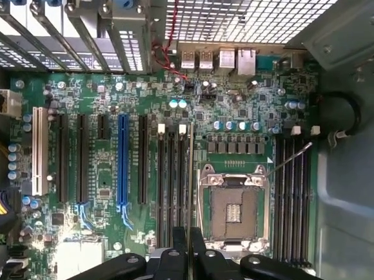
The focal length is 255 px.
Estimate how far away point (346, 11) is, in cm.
16.3
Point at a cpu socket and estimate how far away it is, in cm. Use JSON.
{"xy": [233, 210], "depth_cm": 26.7}
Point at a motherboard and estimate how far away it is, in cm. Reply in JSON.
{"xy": [103, 193], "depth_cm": 26.2}
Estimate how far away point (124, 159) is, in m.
0.254
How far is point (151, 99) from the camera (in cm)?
26.3
